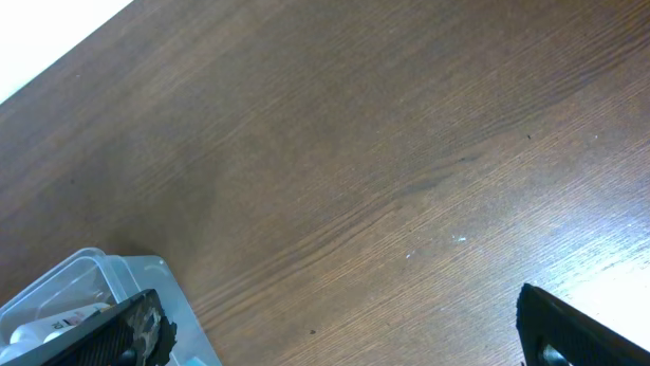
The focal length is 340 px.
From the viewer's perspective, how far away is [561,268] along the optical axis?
1.065 ft

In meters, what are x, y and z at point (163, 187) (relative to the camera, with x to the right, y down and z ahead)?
(-0.196, 0.006, 0.416)

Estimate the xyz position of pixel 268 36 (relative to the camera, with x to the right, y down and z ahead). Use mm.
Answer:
(-68, -177, 415)

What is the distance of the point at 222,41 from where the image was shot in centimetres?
42.7

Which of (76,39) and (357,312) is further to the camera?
(76,39)

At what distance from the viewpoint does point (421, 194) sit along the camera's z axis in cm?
35.8

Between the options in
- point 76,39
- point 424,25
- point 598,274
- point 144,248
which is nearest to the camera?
point 598,274

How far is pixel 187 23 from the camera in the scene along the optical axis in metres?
0.440

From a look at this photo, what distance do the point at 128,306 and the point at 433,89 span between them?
356 mm

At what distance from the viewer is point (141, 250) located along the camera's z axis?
411 millimetres

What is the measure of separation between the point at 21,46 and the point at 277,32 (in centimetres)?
32.4

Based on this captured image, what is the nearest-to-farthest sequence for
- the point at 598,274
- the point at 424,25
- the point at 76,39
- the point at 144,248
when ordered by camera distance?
the point at 598,274, the point at 424,25, the point at 144,248, the point at 76,39

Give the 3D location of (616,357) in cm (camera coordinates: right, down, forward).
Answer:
(5.3, 3.2, 6.2)

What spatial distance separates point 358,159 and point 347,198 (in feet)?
0.146

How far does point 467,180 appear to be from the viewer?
351 mm

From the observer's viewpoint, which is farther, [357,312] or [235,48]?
[235,48]

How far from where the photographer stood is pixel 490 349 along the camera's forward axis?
1.074ft

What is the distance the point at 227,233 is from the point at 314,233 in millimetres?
102

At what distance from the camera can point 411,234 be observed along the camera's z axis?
1.163 ft

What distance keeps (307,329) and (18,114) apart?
0.489m

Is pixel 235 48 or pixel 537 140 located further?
pixel 235 48

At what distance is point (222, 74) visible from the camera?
421 mm

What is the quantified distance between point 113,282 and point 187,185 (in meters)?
0.138
